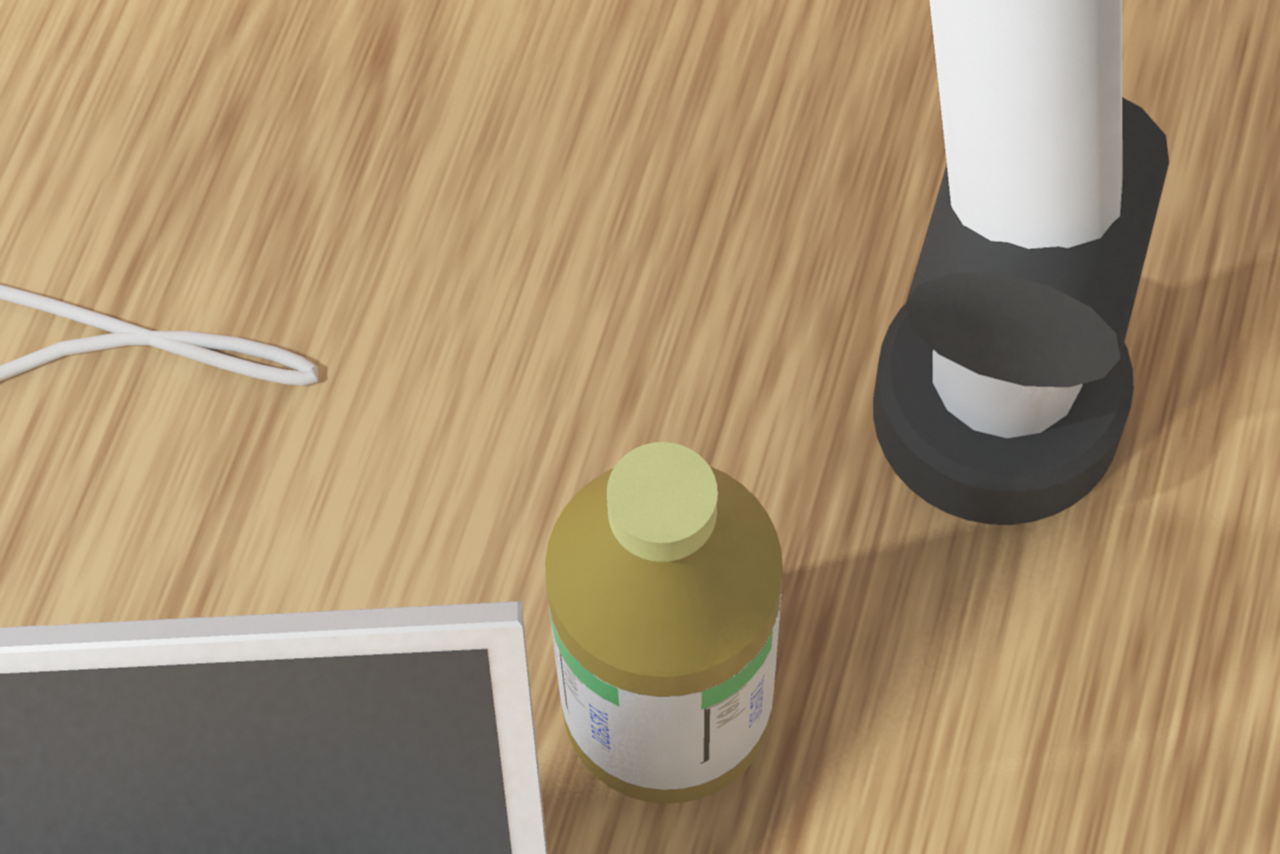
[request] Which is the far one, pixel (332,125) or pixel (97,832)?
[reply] Pixel (332,125)
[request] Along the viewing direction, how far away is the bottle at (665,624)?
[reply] ~29.0 inches
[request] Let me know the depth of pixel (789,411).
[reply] ~35.9 inches
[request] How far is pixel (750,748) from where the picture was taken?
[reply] ~33.1 inches
